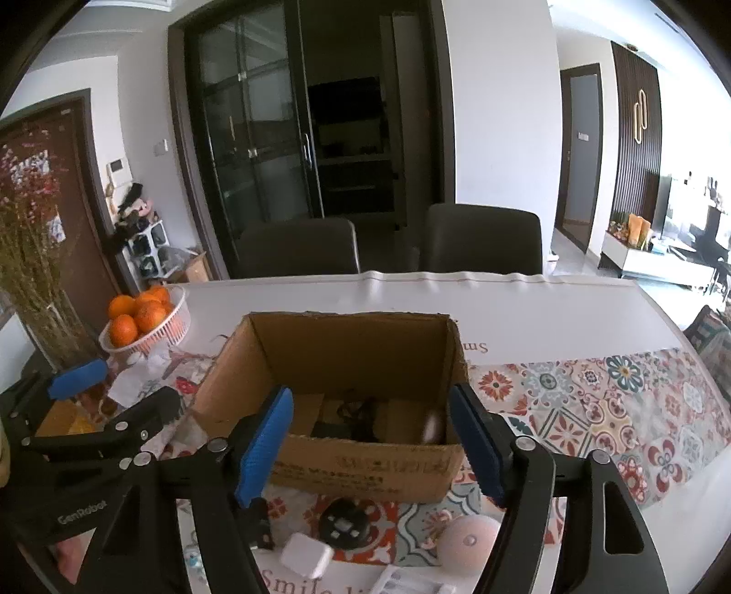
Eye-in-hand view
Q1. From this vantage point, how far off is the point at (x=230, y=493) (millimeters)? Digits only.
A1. 60

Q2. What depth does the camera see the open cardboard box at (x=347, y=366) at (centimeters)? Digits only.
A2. 33.1

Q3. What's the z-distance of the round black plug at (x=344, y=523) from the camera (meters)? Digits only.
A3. 0.223

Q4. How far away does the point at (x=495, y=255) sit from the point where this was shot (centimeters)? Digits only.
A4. 76.1

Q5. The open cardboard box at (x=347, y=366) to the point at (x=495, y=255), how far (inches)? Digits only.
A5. 24.8

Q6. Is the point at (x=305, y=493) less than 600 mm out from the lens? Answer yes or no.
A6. yes

